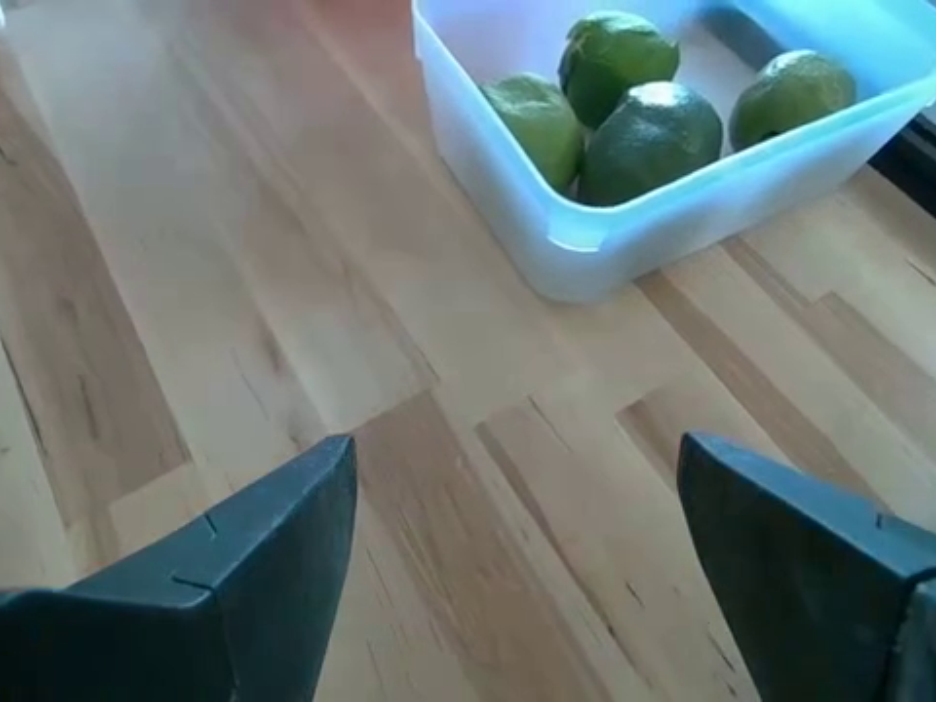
Tell me if the translucent white basket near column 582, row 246 is further right than the fingers.
(a) No
(b) Yes
(b)
Tell me if the green lime near column 621, row 57 is further right than the fingers.
(a) Yes
(b) No
(a)
how far do the fingers have to go forward to get to the green lime near column 621, row 57
(a) 19.6 centimetres
(b) 7.4 centimetres
(c) 4.5 centimetres
(d) 12.0 centimetres
(a)
What's the remaining forward stroke to the translucent white basket?
(a) 10.8 centimetres
(b) 19.9 centimetres
(c) 36.5 centimetres
(a)
